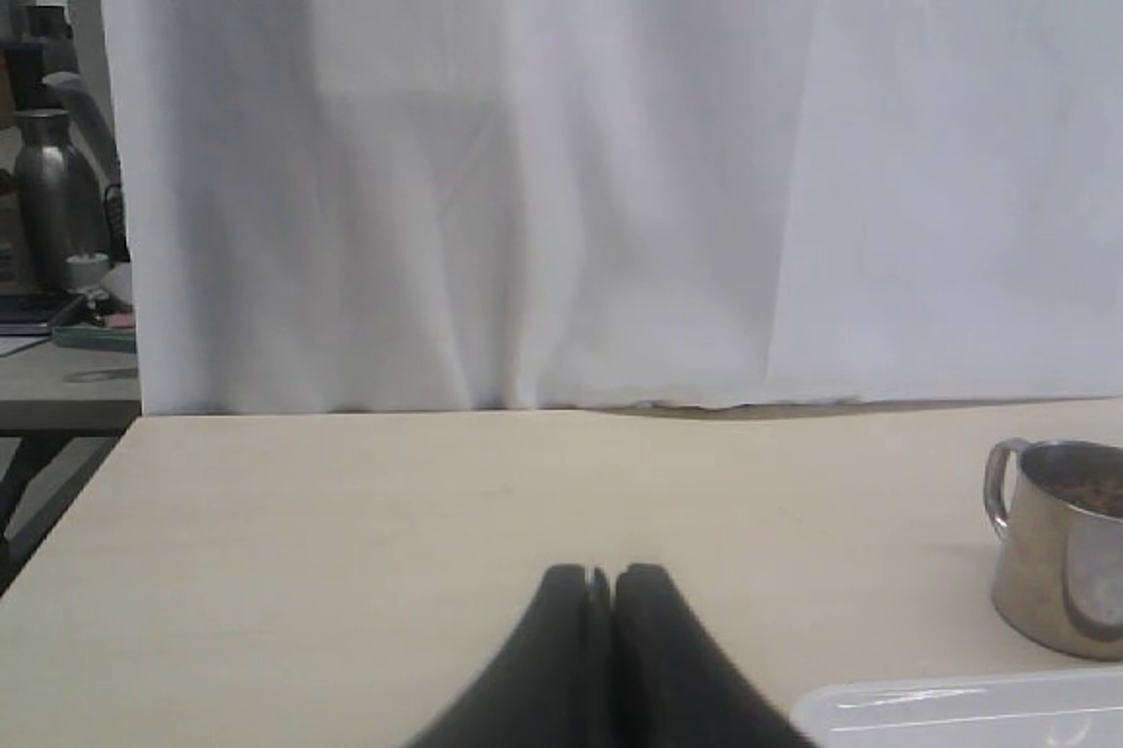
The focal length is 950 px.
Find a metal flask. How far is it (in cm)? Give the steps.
Location: (59, 185)
Edges: (44, 109), (70, 254)
Span in the image = √((70 − 44)² + (254 − 109)²) = 147 px
Real span ≈ 13.3 cm
Distance from the camera = focal length × real span ÷ span in the image = 950 × 13.3 ÷ 147 = 86.0 cm
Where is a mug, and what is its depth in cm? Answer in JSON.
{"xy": [1094, 525], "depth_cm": 43.5}
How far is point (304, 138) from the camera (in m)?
0.594
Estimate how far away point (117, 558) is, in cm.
51.9
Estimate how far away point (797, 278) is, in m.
0.665
